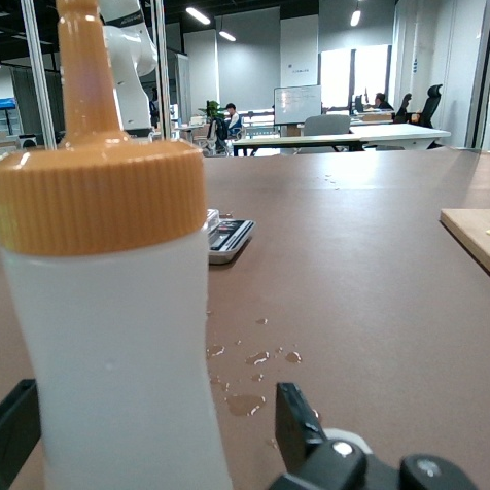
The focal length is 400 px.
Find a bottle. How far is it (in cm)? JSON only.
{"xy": [100, 216], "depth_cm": 7.7}
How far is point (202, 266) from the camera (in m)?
0.098
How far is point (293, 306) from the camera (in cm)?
35.9
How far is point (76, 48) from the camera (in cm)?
8.9
